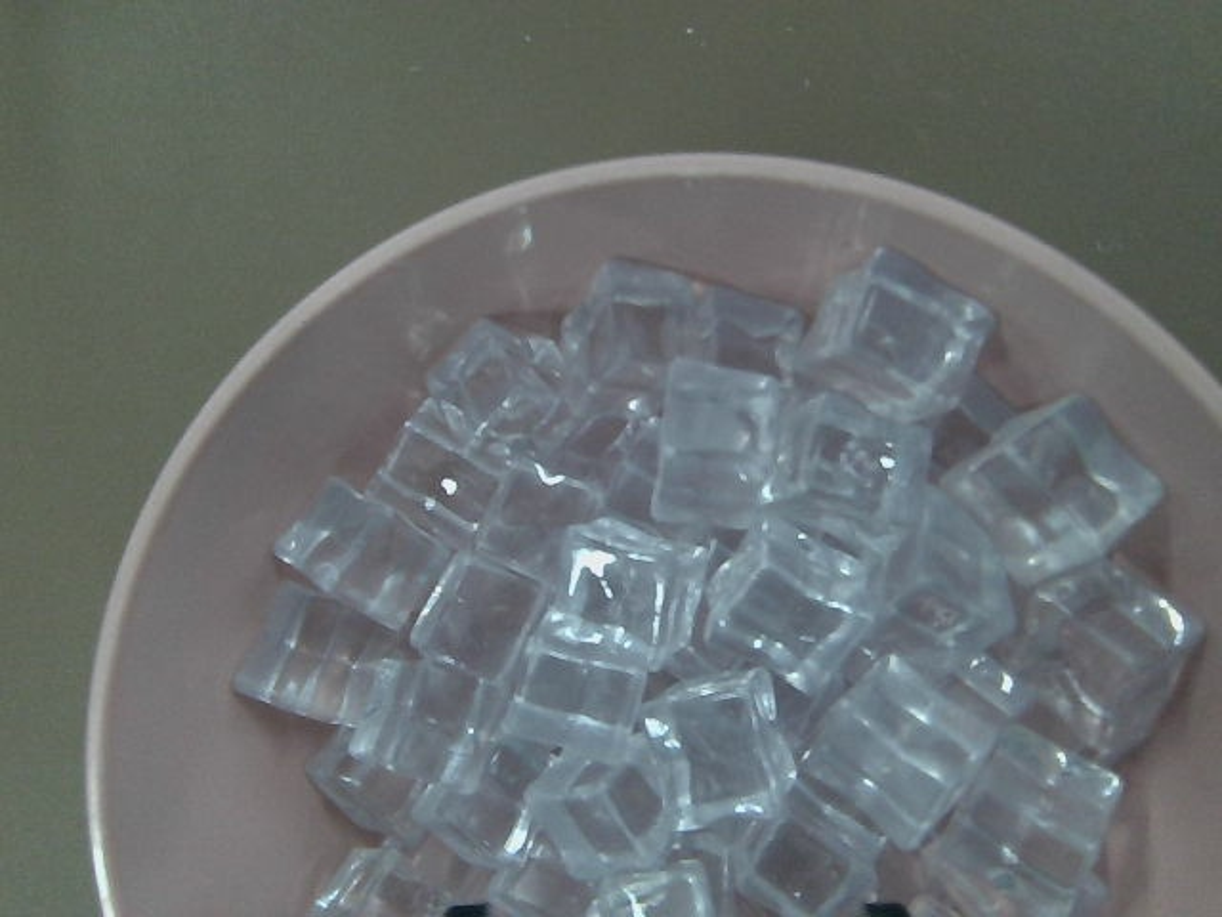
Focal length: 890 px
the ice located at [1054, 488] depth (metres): 0.15
